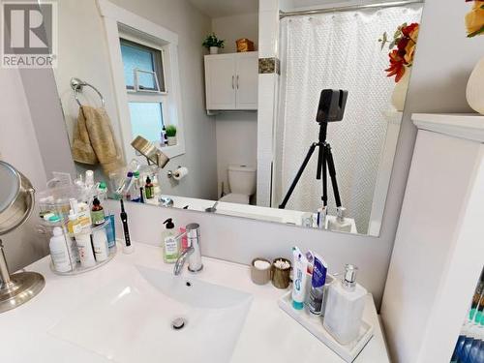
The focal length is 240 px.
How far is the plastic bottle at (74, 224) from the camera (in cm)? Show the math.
Endpoints: (70, 209), (74, 234)
Actual size ≈ 8.5 cm
Size in the image = √((74 - 70)² + (234 - 209)²) = 25 px
Depth = focal length × actual size / size in the image = 240 × 8.5 / 25 = 81.6 cm
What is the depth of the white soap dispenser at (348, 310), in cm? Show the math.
Endpoints: (352, 265), (339, 343)
Actual size ≈ 18.2 cm
Size in the image = √((352 - 339)² + (343 - 265)²) = 79 px
Depth = focal length × actual size / size in the image = 240 × 18.2 / 79 = 55.3 cm
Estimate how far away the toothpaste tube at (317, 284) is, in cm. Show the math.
Endpoints: (320, 257), (314, 314)
Actual size ≈ 14.7 cm
Size in the image = √((320 - 314)² + (314 - 257)²) = 57 px
Depth = focal length × actual size / size in the image = 240 × 14.7 / 57 = 61.9 cm
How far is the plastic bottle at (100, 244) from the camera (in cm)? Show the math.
Endpoints: (98, 226), (102, 261)
Actual size ≈ 13.1 cm
Size in the image = √((102 - 98)² + (261 - 226)²) = 35 px
Depth = focal length × actual size / size in the image = 240 × 13.1 / 35 = 89.8 cm
